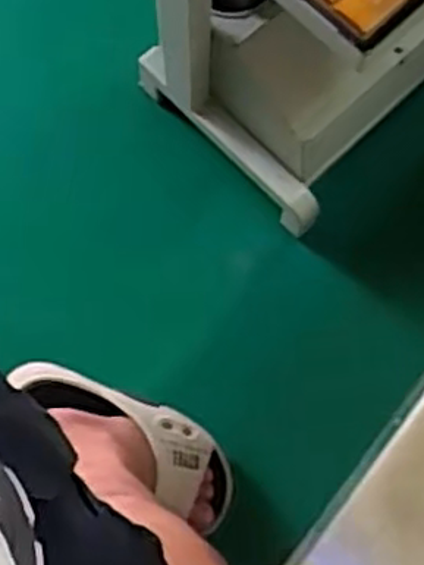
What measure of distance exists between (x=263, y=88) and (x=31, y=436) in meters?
0.608

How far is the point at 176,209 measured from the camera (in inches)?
49.73

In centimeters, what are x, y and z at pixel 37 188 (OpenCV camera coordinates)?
(-30.4, -16.4, 153.8)

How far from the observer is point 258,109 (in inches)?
38.53

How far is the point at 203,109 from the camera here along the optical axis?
3.484ft

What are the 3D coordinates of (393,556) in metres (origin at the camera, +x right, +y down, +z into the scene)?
(0.056, 0.083, 0.297)

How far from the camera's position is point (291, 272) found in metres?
1.054

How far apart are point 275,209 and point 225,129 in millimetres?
118

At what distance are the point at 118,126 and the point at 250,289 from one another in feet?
1.371

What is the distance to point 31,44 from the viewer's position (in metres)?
1.808

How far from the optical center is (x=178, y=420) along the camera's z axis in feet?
3.238

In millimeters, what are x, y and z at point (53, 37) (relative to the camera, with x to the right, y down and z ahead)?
(-334, -513, 1811)

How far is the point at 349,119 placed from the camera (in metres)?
0.999

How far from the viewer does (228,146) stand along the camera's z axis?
1.078 meters

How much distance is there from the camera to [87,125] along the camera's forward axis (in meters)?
1.422
